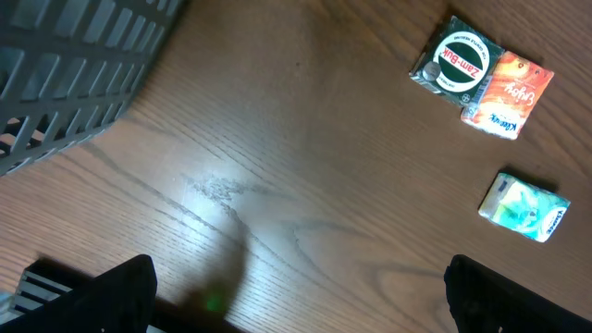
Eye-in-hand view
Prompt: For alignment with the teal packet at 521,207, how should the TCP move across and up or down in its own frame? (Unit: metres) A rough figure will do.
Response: right: 0.24 metres, down: 0.11 metres

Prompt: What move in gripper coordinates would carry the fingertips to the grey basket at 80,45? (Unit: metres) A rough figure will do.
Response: left: 0.12 metres, up: 0.06 metres, forward: 0.11 metres

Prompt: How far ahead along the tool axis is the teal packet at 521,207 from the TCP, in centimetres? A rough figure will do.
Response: about 20 centimetres

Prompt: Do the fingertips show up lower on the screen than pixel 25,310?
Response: nope

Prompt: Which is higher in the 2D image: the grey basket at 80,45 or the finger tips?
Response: the grey basket at 80,45

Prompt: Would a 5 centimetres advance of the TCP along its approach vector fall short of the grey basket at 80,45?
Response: yep

